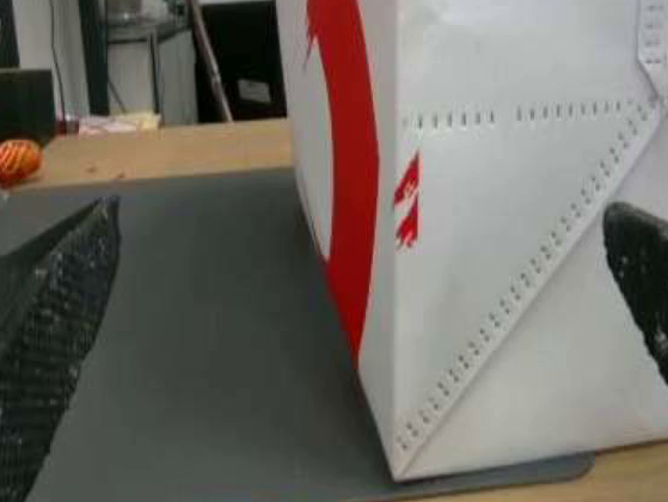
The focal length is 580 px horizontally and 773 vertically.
Question: Estimate depth: the point at 465,34. I need it in cm. Just the number.
Answer: 17.0

Question: Distance from the point at 25,332 to the wrapper at 17,160 in cm? Just the number.
Answer: 55.0

Question: What depth would a depth sensor at the camera report for the wrapper at 17,160 in cm? Just the number.
Answer: 56.2

Question: Less than 52 cm from the camera: is that where the point at 210,484 is? Reply YES or NO.
Answer: YES.

